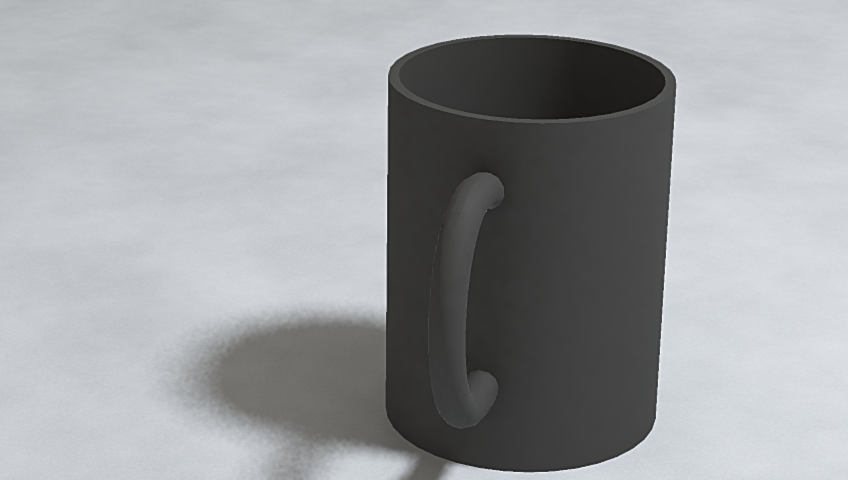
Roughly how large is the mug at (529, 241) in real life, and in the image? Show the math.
Actual size ≈ 13.1 cm
Opposite edges: (526, 471), (532, 35)
Apparent size = √((532 - 526)² + (471 - 35)²) = 436 px
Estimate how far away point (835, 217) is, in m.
0.780
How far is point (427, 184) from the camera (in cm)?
57.5
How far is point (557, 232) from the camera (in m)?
0.567
